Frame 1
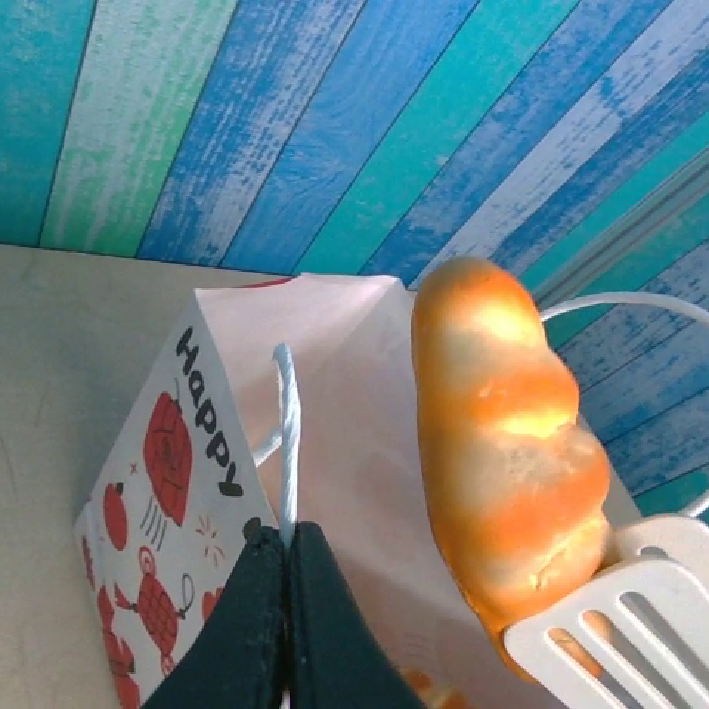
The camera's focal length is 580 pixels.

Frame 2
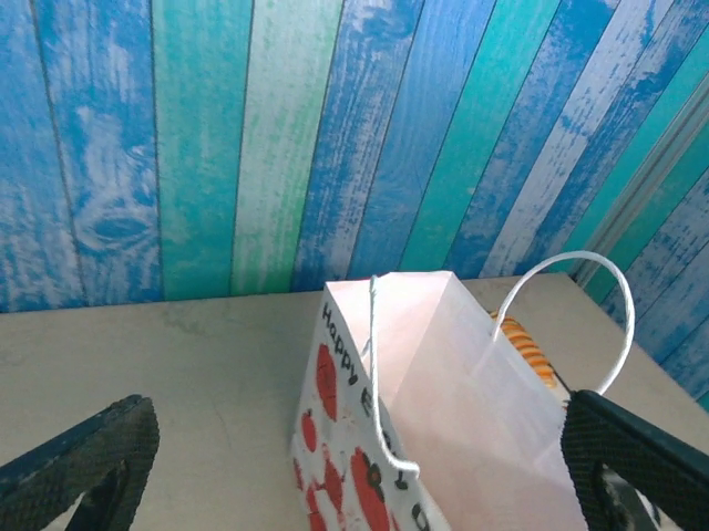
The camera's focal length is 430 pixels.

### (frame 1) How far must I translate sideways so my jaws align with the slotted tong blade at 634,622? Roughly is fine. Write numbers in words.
nine centimetres right

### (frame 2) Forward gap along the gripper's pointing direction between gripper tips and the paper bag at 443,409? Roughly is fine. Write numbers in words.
twenty centimetres

